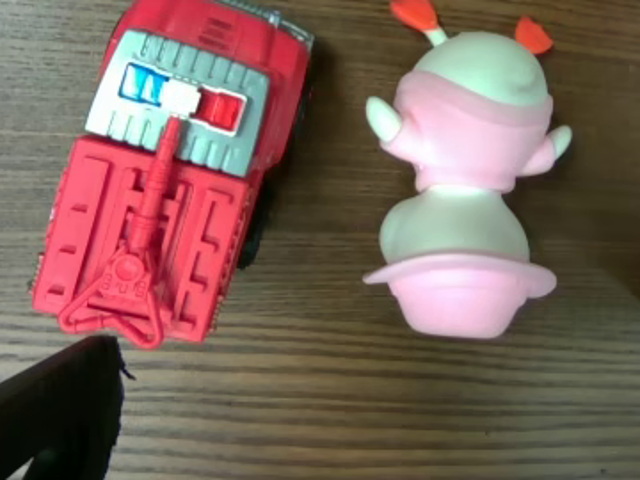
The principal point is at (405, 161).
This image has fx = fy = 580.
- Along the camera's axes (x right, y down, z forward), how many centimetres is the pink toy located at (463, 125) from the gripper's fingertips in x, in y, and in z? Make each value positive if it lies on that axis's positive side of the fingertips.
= (2.0, -4.5, 9.1)
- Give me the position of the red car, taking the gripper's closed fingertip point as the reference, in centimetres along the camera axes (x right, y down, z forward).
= (-6.1, -1.7, 4.9)
